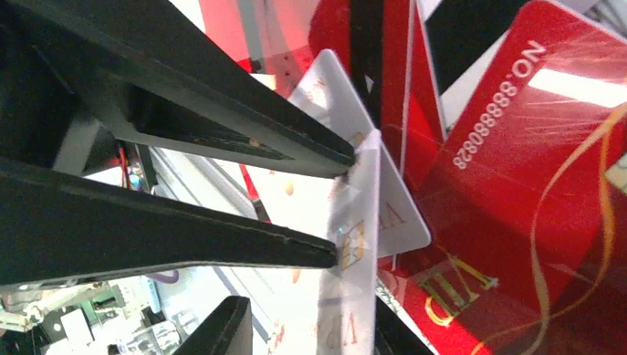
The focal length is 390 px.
Could you check if the spot at pixel (301, 88) is closer to the camera than 3 in? (yes/no) no
Report the depth value at the spot at pixel (115, 76). A rough figure will do. Approximately 3 in.
Depth reading at the spot at pixel (348, 112)? A rough figure will do. The depth is 4 in.
Please tell me whether the spot at pixel (141, 99) or the spot at pixel (379, 15) is farther from the camera. Looks like the spot at pixel (141, 99).
What's the distance from my viewpoint to the spot at pixel (224, 224)? A rough figure will do. Depth: 3 in.
What distance is the spot at pixel (564, 339) from the camera at? A rough figure will do. Its depth is about 3 in.
